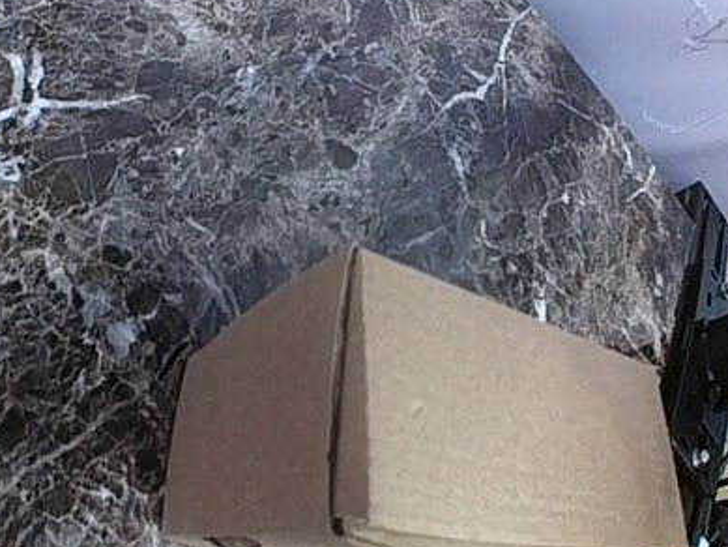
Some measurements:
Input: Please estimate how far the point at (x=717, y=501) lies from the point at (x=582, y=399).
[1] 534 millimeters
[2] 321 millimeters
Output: 2
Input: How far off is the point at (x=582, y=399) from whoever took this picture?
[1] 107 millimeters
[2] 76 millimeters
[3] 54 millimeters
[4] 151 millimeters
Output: 4
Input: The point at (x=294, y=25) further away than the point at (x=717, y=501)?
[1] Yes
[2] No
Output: 2
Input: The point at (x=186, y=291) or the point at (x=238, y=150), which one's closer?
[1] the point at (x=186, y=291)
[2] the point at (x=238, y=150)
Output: 1
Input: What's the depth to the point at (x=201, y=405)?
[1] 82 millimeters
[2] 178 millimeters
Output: 2
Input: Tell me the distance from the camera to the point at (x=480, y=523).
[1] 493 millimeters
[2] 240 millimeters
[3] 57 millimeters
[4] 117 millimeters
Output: 4
